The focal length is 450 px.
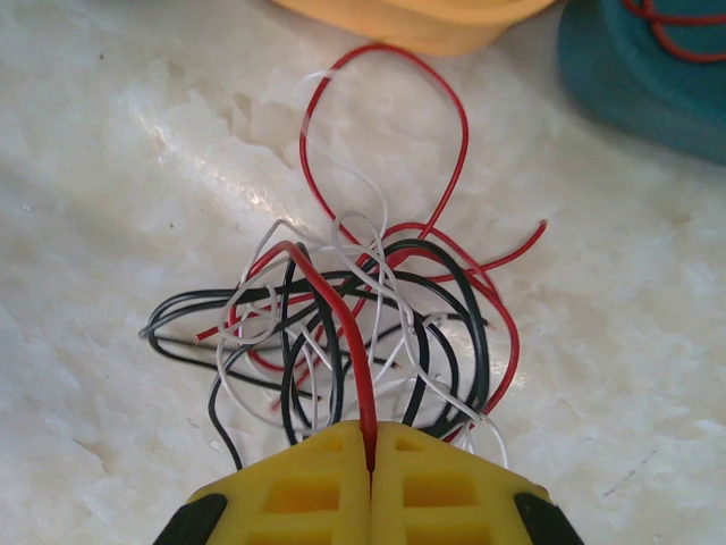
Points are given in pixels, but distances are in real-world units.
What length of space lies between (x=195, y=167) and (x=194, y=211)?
0.072 feet

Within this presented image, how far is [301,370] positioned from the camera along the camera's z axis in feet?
0.759

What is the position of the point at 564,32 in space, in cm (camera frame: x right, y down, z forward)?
(9.2, -11.2, 20.2)

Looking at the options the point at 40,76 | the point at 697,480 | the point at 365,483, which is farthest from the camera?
the point at 697,480

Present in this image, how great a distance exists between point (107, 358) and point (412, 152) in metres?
0.189

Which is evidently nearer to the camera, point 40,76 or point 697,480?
point 40,76

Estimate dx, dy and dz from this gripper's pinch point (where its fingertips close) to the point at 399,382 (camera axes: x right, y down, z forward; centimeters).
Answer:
(1.9, 2.0, 14.2)

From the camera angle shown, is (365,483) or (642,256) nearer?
(365,483)

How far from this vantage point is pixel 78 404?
0.230m

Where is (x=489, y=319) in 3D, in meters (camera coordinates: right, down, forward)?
(0.066, 0.022, 0.235)

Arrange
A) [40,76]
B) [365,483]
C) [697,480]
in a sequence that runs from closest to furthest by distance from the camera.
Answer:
[365,483], [40,76], [697,480]

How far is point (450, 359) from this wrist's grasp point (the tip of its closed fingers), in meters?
0.141

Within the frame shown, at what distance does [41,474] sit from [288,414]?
0.452 ft

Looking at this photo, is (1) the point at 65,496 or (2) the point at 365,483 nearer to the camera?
(2) the point at 365,483

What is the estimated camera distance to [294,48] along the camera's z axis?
220 mm

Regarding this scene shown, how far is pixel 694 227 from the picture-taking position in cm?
23.5

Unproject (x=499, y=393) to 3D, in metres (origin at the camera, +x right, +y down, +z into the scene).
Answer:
(0.073, 0.062, 0.237)

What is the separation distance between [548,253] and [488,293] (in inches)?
1.51

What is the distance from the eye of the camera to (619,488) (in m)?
0.245

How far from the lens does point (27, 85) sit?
21.7 cm

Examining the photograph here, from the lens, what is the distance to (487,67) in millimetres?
224

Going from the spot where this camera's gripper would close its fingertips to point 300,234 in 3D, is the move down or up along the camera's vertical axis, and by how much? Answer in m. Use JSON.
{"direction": "up", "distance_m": 0.057}

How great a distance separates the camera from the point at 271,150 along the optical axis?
0.224m

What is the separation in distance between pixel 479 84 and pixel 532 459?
7.89 inches

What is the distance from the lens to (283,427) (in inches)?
9.22

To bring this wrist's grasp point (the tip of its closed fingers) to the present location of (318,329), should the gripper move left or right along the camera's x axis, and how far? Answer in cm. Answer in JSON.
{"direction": "left", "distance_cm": 2.3}

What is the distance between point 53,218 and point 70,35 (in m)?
0.089
